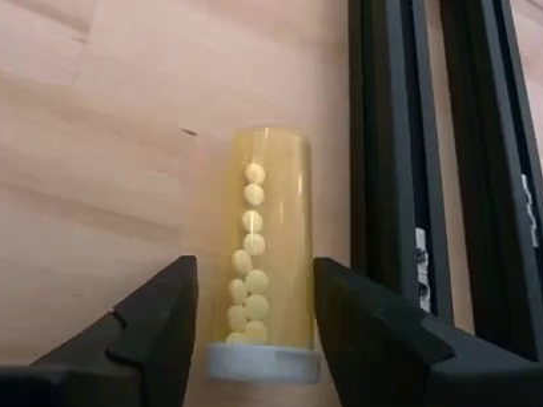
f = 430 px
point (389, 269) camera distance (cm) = 12.4
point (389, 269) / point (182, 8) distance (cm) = 9.8
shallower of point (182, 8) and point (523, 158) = point (182, 8)
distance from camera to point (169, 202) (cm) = 11.0
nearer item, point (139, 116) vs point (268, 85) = point (139, 116)
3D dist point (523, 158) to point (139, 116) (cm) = 14.3
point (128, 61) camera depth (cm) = 11.4
